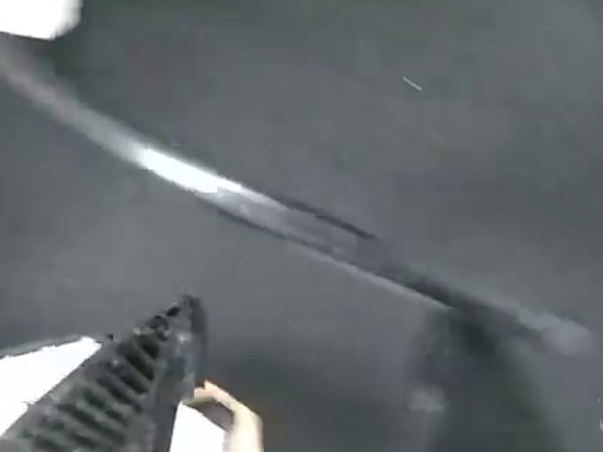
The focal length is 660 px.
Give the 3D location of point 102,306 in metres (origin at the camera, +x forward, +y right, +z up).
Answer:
(0.226, -0.070, -0.028)

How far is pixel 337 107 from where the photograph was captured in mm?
194

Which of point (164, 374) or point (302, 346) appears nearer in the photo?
point (164, 374)

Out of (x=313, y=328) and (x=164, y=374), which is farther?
(x=313, y=328)

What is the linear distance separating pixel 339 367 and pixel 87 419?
0.155 metres

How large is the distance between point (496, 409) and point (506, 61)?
0.390 feet

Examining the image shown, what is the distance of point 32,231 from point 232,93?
8.2 cm

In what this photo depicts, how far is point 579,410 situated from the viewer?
25.1cm

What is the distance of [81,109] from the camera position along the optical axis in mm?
192

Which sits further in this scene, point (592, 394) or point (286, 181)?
point (592, 394)

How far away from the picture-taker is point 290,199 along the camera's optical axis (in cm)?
20.8

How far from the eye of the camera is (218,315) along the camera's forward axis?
229mm

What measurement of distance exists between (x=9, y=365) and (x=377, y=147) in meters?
0.156

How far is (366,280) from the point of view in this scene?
8.77 inches

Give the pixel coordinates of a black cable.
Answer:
(265, 218)

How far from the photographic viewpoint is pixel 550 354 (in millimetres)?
238

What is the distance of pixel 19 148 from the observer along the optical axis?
0.198 meters

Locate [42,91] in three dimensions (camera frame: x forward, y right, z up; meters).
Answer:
(0.189, -0.076, 0.039)
